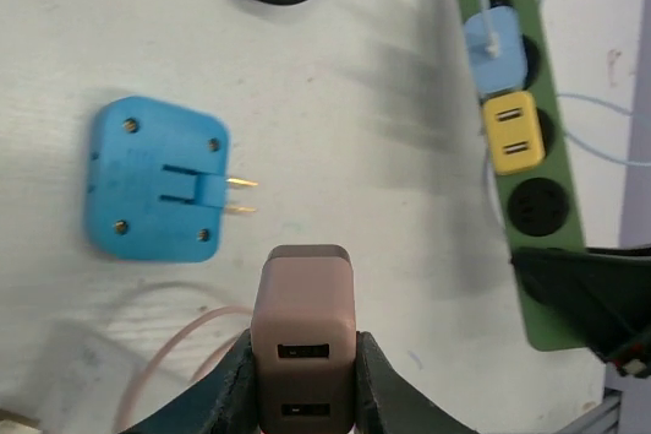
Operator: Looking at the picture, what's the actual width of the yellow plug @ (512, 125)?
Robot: Roughly 29 millimeters
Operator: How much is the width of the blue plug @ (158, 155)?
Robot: Roughly 56 millimeters
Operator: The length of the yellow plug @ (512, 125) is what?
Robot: Roughly 42 millimeters
